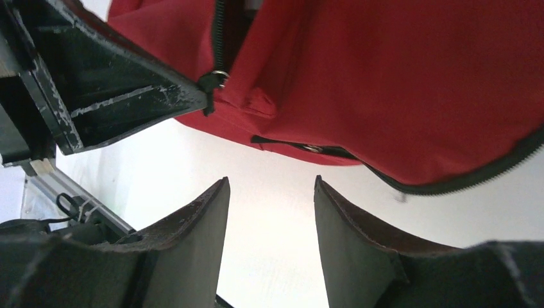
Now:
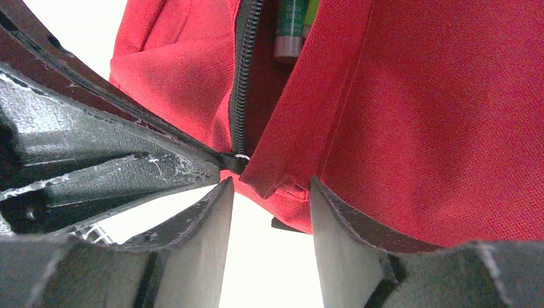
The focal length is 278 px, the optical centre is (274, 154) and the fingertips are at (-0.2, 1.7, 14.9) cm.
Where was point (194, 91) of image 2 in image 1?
[180, 37]
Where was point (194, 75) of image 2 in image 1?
[179, 24]
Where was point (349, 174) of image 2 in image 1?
[304, 85]
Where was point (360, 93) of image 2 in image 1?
[314, 19]
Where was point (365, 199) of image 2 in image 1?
[315, 103]
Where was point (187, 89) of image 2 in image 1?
[175, 36]
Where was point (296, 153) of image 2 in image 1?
[264, 70]
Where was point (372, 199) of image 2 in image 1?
[320, 103]
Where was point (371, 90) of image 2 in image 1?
[321, 15]
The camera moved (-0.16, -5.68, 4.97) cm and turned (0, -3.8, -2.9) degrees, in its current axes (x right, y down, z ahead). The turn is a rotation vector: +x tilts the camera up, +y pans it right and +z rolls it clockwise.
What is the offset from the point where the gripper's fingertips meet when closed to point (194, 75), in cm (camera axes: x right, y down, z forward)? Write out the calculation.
Match in image 1: (179, 24)
Lens distortion: small
Corrected for the turn = (179, 24) rotated by (0, 3.8, 2.9) degrees = (206, 22)
Disparity in y = 22 - 75 = -53 px
Pixels from centre = 22 - 154 = -132 px
Depth = (focal length × move down - pixels from centre × move ahead) / disparity = (278 × (-5.68) - (-132) × 4.97) / (-53) = (-1579.04 - (-656.04)) / (-53) = -923 / (-53) = 17.4 cm
Right of the camera = (x - centre x) × depth / focal length = (194 - 274) × 17.4 / 278 = -5.0 cm
Down from the camera = (y - centre y) × depth / focal length = (75 - 154) × 17.4 / 278 = -4.9 cm
From the fingertips = (right, down, depth) - fingertips = (-5.0, -4.9, 17.4) - (-0.2, 1.7, 14.9) = (-4.8, -6.6, 2.5) cm
Between the fingers? no
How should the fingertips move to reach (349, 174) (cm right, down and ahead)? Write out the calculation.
Match in image 1: (304, 85)
Lens distortion: small
Corrected for the turn = (304, 85) rotated by (0, 3.8, 2.9) degrees = (326, 86)
Disparity in y = 86 - 174 = -88 px
Pixels from centre = 86 - 154 = -68 px
Depth = (focal length × move down - pixels from centre × move ahead) / disparity = (278 × (-5.68) - (-68) × 4.97) / (-88) = (-1579.04 - (-337.96)) / (-88) = -1241.08 / (-88) = 14.1 cm
Right of the camera = (x - centre x) × depth / focal length = (349 - 274) × 14.1 / 278 = 3.8 cm
Down from the camera = (y - centre y) × depth / focal length = (174 - 154) × 14.1 / 278 = 1.0 cm
From the fingertips = (right, down, depth) - fingertips = (3.8, 1.0, 14.1) - (-0.2, 1.7, 14.9) = (4.0, -0.7, -0.8) cm
Between the fingers? maybe
